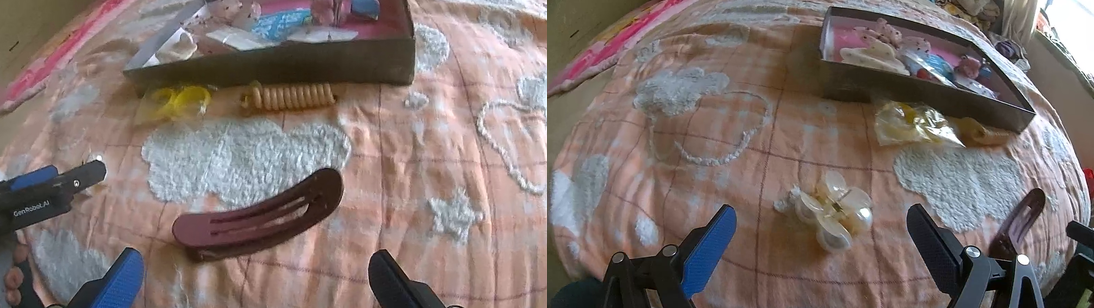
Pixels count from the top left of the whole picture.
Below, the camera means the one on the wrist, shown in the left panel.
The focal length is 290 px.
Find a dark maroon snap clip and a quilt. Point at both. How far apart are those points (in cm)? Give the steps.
Dark maroon snap clip: at (259, 215), depth ≈ 17.8 cm
Quilt: at (494, 194), depth ≈ 13.3 cm
Gap in the image plane ≈ 14.6 cm
Depth gap = 17.8 - 13.3 = 4.5 cm
Straight-line distance = sqrt(gap in the image plane^2 + depth gap^2) = sqrt(14.6^2 + 4.5^2) = 15.3 cm
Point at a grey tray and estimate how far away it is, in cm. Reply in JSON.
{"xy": [353, 62], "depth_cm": 20.4}
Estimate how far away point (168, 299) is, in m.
0.177
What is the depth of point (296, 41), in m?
0.264
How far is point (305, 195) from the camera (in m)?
0.166
